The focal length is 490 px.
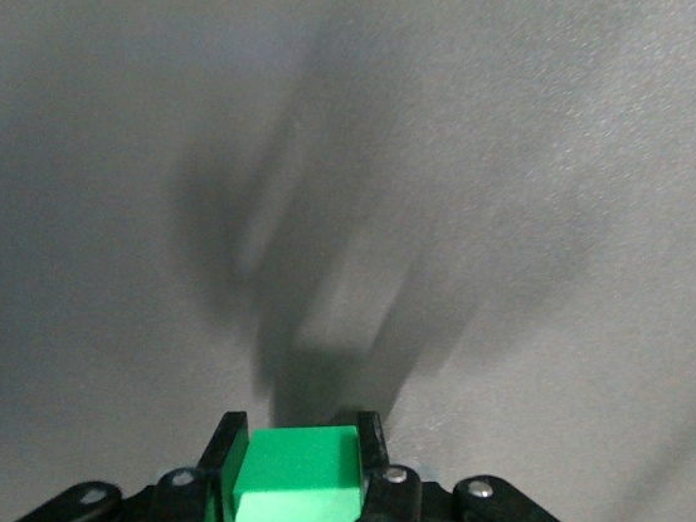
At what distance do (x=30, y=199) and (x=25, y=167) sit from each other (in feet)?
0.04

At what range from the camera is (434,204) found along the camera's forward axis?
0.520ft

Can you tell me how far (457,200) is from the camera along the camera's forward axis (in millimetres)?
157

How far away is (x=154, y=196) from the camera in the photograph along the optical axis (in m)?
0.17

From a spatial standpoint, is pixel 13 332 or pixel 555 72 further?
pixel 13 332

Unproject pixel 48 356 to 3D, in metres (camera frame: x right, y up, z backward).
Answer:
(-0.120, -0.038, -0.189)

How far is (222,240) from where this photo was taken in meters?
0.17

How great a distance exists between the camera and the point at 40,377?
191mm

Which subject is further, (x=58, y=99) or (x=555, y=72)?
(x=58, y=99)

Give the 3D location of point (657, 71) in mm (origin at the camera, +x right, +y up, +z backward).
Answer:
(89, 55, -143)

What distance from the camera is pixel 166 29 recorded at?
0.16m

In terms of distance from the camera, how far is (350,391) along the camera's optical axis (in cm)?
17.2

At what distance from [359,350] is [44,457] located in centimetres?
14.4

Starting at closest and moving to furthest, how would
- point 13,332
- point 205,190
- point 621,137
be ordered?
1. point 621,137
2. point 205,190
3. point 13,332

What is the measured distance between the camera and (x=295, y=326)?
6.77 inches

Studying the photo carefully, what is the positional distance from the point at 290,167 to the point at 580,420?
128 mm

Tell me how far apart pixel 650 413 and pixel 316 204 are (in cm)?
12.8
